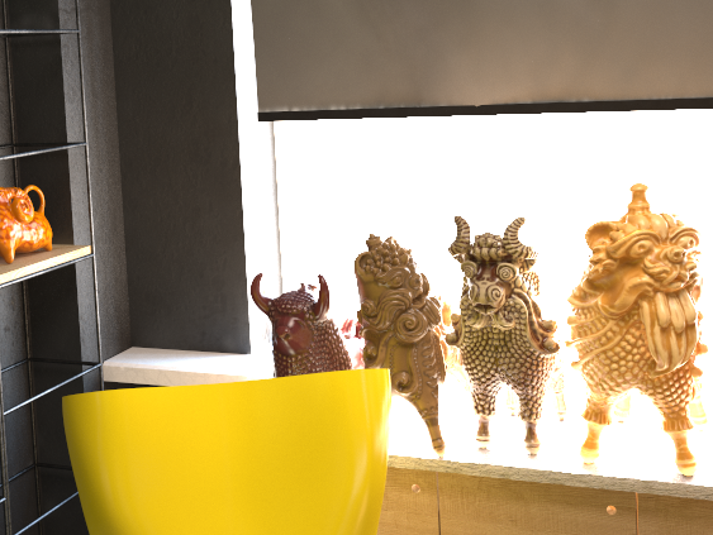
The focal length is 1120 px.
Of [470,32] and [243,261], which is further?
[243,261]

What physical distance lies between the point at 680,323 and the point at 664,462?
0.41 metres

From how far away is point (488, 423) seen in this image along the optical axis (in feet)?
9.18

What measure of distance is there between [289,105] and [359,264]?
88 cm

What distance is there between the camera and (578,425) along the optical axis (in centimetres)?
295

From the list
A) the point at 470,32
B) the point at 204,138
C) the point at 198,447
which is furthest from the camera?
the point at 204,138

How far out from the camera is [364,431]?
2191mm

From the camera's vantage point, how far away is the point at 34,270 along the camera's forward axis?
307cm

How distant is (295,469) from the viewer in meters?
2.19

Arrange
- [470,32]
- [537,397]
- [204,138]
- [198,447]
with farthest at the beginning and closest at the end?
[204,138] → [470,32] → [537,397] → [198,447]

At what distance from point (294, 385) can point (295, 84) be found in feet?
4.60

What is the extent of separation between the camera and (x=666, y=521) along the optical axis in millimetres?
2637

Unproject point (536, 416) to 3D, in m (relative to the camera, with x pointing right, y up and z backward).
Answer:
(0.42, -0.34, -2.73)

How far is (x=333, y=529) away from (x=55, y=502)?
5.59ft

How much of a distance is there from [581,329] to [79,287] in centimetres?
160

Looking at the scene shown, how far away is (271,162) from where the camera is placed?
3.71 m

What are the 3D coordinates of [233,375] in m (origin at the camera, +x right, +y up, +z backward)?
(-0.37, -0.32, -3.41)

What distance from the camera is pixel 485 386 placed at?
274 centimetres

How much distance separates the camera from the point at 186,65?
347 centimetres

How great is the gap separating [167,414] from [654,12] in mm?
1716

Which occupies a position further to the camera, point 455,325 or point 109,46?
point 109,46

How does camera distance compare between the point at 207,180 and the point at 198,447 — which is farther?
the point at 207,180

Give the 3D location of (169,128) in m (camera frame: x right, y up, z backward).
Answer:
(-0.60, 0.44, -3.54)
